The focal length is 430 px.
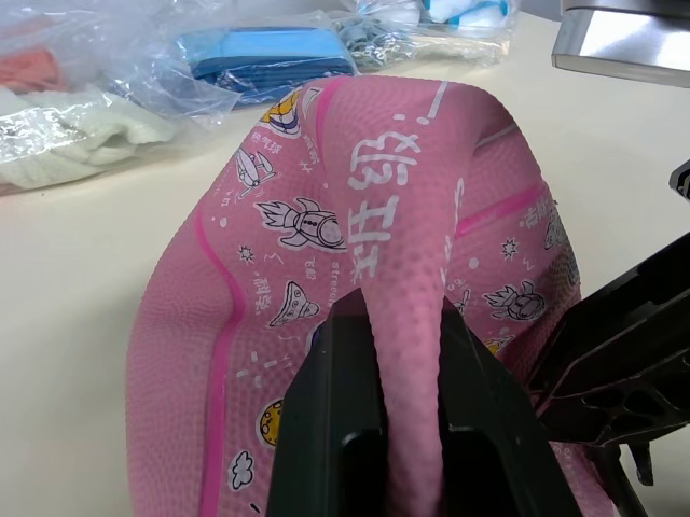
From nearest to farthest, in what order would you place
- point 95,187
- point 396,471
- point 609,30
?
1. point 396,471
2. point 609,30
3. point 95,187

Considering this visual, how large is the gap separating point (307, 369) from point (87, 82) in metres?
0.387

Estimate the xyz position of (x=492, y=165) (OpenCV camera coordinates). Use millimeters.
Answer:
(36, -24, 106)

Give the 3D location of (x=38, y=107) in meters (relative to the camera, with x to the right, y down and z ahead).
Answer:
(-0.220, -0.109, 0.296)

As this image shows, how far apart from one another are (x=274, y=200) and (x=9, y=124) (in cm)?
27.9

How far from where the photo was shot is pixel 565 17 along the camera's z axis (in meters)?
0.088

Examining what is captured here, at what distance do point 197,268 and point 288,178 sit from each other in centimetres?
4.5

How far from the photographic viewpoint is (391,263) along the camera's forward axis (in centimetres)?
6.3

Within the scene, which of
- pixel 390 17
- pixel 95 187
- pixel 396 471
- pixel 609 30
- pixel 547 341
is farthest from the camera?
pixel 390 17

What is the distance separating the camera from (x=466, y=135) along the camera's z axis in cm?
8.6

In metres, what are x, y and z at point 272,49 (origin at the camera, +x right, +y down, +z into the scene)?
(-0.077, -0.219, 0.438)

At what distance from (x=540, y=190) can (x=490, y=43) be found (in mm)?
522

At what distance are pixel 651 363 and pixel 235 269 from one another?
11.2 cm

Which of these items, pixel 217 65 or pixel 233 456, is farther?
pixel 217 65

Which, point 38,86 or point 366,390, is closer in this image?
point 366,390

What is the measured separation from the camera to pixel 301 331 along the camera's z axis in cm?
12.2

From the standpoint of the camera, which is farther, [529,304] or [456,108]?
[529,304]

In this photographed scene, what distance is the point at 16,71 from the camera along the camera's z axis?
0.346 m

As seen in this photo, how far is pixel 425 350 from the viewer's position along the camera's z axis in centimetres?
6.0

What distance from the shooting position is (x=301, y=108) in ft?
0.347

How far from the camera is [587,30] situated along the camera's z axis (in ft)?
0.273

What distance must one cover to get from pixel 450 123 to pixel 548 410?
8.1 centimetres

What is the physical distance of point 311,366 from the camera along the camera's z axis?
0.063 metres
